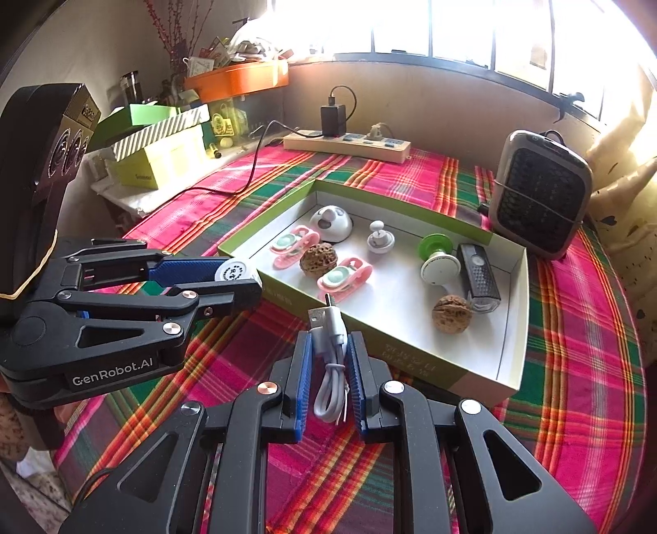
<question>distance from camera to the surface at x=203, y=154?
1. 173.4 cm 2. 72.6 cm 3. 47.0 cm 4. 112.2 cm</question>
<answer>3</answer>
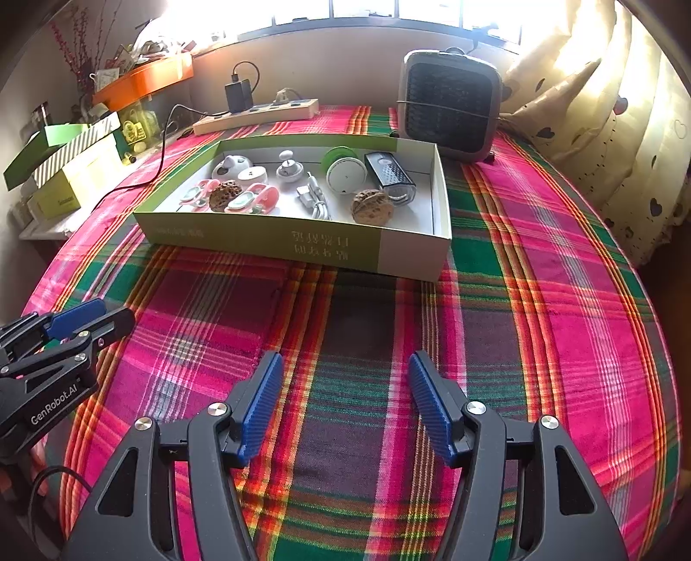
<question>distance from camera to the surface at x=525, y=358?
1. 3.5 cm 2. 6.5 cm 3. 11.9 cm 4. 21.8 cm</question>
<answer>3</answer>
